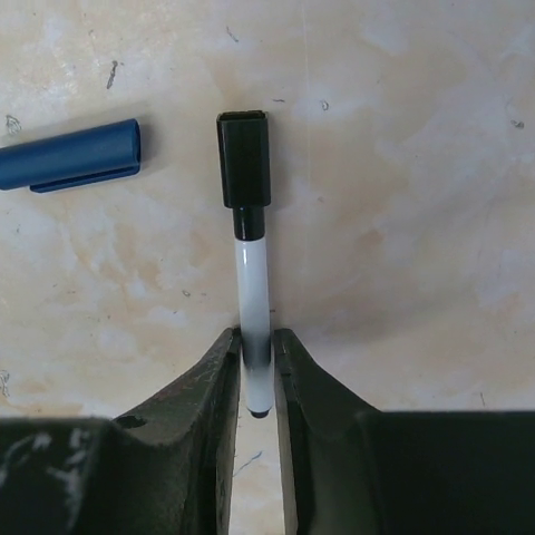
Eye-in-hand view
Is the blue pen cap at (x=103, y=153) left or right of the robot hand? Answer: left
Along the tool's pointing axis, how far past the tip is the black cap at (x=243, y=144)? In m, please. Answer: 0.017 m
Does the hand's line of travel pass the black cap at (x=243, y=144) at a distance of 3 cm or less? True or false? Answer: false
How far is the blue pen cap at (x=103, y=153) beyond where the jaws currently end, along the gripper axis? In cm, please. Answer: 1.4 cm
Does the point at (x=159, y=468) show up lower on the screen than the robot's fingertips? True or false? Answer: true
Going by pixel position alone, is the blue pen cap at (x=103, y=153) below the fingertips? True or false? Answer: false
